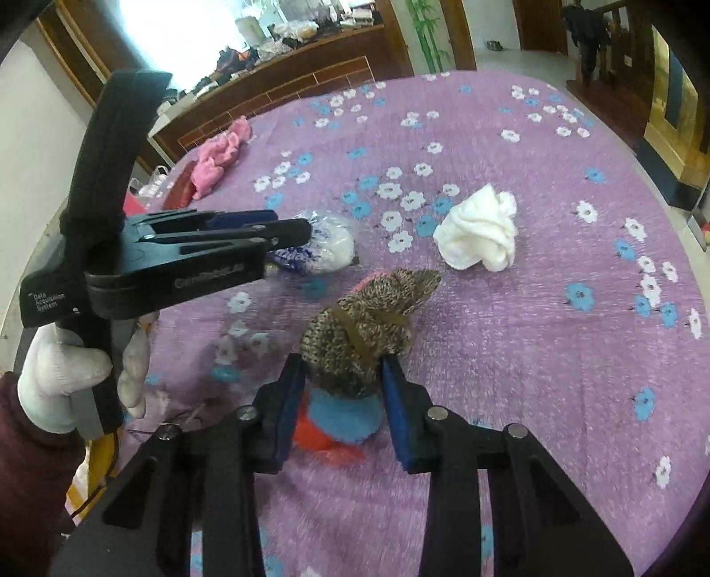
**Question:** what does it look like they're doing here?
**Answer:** picking up or moving soft items on a table

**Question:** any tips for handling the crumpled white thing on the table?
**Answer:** pinch it gently by a raised fold

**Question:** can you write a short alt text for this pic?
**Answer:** a black gripper reaches over a purple flowered tablecloth with several soft items on it, while a gloved hand holds another gripper.

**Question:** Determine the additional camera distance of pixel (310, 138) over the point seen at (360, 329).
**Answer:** Along the optical axis, pixel (310, 138) is offset behind the point seen at (360, 329) by 22.0 centimeters.

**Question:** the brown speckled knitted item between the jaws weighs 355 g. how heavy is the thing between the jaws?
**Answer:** 355 g

